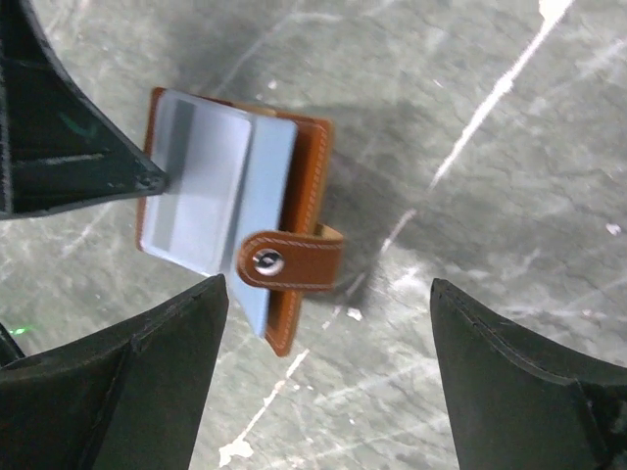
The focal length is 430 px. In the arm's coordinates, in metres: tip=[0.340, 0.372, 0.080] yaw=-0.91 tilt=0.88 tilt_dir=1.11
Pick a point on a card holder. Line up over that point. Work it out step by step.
Card holder: at (281, 259)
Spot straight below the gripper: (393, 259)
Error right in the image ≈ -0.015 m
Error up in the image ≈ 0.009 m
Image right, in the arm's axes = (cos(yaw), sin(yaw)) = (cos(-0.91), sin(-0.91)) = (0.614, -0.790)
Image up, in the arm's axes = (-sin(yaw), cos(yaw)) = (0.790, 0.614)
Move = error right × image right + error up × image up = -0.015 × (0.614, -0.790) + 0.009 × (0.790, 0.614) = (-0.002, 0.017) m
Goal = tip + move = (0.340, 0.372) + (-0.002, 0.017) = (0.338, 0.389) m
Length of the move = √((-0.002)² + 0.017²) = 0.017 m
Lined up to begin with (within 0.02 m)? 0.017 < 0.02, so yes
